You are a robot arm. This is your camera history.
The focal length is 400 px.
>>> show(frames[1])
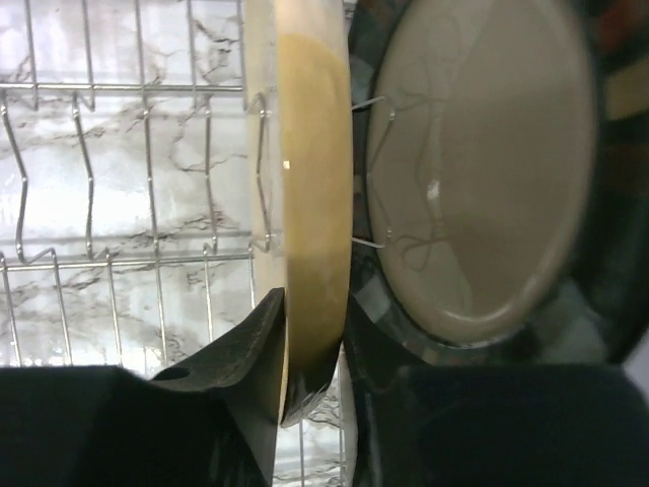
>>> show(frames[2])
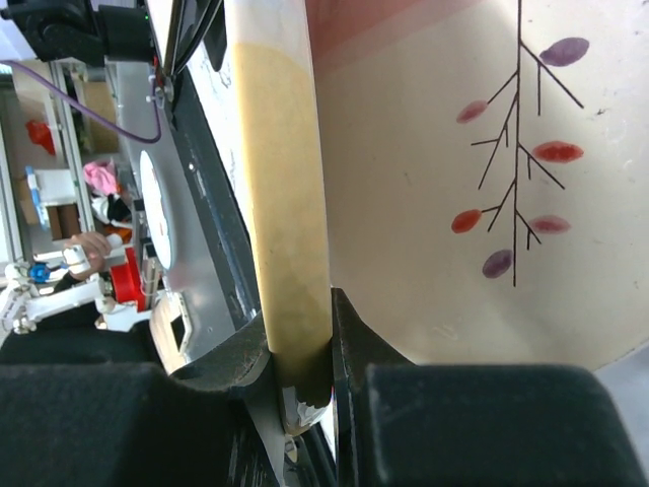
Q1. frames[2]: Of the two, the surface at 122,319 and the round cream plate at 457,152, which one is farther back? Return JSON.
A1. {"result": "surface at 122,319"}

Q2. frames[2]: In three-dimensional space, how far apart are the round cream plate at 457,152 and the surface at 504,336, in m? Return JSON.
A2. {"result_m": 0.069}

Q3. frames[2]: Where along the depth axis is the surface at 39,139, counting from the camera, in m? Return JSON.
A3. {"result_m": 2.164}

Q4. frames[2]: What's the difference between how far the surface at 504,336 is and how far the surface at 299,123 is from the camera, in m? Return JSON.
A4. {"result_m": 0.069}

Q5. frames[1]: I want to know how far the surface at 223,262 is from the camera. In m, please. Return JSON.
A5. {"result_m": 0.291}

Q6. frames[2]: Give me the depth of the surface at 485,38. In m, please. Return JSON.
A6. {"result_m": 0.128}

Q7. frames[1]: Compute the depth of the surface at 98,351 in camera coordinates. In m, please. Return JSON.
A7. {"result_m": 0.285}

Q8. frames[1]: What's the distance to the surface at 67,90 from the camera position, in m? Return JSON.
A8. {"result_m": 0.258}

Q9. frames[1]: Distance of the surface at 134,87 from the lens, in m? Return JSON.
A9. {"result_m": 0.264}

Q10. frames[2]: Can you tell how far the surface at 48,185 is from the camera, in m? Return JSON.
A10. {"result_m": 2.064}

